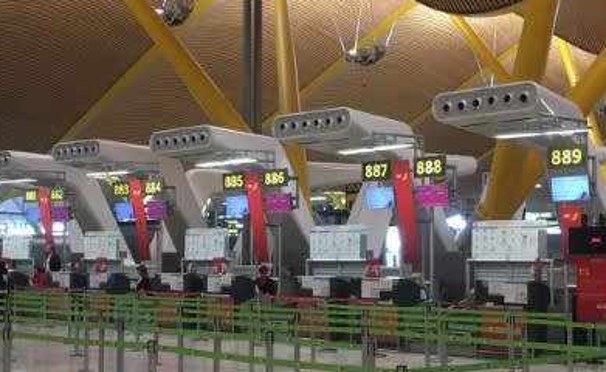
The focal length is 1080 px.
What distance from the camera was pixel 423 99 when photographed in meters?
52.4

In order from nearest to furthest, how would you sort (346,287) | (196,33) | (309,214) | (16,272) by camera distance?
(346,287)
(309,214)
(16,272)
(196,33)

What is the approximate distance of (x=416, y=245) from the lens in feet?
67.0

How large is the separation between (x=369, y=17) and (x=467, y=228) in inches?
758

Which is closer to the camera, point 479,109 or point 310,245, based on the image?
point 479,109

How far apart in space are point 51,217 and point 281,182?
8382 millimetres

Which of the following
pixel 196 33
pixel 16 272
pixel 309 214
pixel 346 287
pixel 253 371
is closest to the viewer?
pixel 253 371

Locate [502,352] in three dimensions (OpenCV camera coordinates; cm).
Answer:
(309, 257, 1663)

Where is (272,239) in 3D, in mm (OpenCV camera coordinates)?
(-709, 1233, 25057)

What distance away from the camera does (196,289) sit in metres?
23.1

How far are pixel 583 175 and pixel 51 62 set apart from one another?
28.3 meters

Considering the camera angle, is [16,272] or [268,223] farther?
[16,272]

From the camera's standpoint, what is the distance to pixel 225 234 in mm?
24756

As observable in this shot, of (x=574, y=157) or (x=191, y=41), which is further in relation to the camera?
(x=191, y=41)

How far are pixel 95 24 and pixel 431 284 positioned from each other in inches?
884

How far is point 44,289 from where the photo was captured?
26.4 metres

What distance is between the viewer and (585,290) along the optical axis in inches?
638

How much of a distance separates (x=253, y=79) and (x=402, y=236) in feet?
30.5

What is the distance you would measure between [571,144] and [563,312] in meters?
2.75

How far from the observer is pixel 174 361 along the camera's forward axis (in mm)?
15937

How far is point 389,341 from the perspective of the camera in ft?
61.9

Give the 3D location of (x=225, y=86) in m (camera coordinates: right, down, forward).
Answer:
(-3.25, -4.22, 45.69)

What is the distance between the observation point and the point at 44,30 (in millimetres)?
37872
